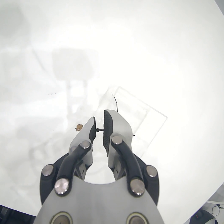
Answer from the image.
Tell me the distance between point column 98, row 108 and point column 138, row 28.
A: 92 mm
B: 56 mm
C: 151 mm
C
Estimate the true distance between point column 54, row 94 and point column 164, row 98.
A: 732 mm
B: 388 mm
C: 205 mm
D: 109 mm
C
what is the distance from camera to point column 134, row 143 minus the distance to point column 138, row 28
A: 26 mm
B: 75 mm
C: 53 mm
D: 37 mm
C
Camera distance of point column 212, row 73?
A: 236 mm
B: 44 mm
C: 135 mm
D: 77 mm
A
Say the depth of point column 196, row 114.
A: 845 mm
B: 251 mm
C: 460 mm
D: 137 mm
B
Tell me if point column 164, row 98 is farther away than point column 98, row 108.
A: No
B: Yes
B
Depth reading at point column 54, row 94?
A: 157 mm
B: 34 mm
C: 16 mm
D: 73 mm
A
